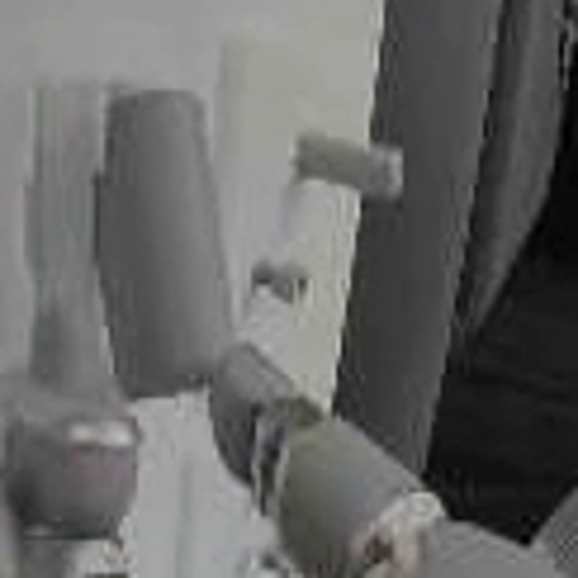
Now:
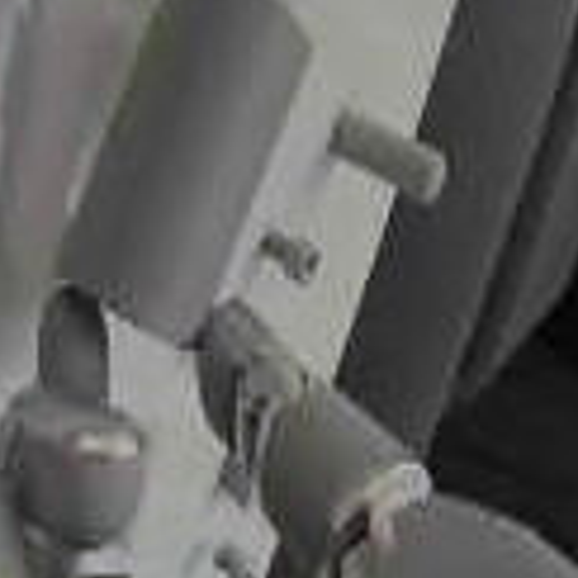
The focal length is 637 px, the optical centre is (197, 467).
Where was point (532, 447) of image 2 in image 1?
[540, 360]
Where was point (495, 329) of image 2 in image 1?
[481, 261]
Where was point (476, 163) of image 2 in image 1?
[433, 124]
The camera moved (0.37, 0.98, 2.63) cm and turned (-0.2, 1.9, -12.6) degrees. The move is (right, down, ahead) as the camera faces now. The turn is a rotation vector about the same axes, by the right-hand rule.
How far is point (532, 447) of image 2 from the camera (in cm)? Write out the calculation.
In image 1: (540, 360)
Lens distortion: too large to triangulate
Depth by eye ~ 186.0 cm
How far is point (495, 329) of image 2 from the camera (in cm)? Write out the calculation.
In image 1: (481, 261)
Lens distortion: too large to triangulate
Depth by eye ~ 93.1 cm
